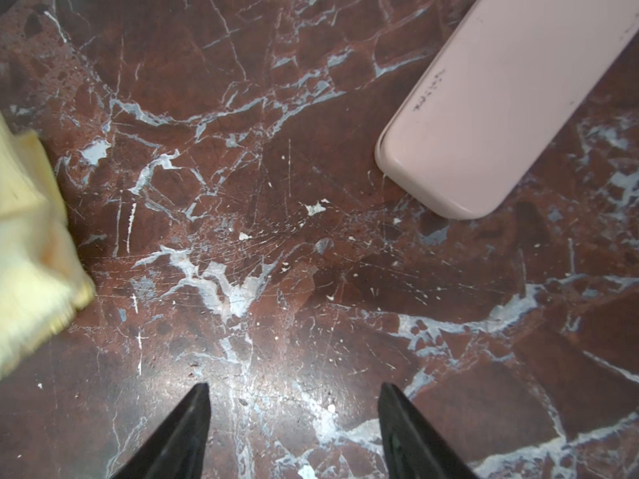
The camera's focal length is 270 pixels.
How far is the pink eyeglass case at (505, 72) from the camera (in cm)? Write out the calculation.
True span ≈ 7.0 cm
Endpoints: (453, 32), (566, 121)
Span in pixels = √((566 - 453)² + (121 - 32)²) = 144 px
Distance = focal length × true span / span in pixels = 270 × 7.0 / 144 = 13.1 cm
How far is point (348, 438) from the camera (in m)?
0.172
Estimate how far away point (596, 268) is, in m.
0.162
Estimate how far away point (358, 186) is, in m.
0.174
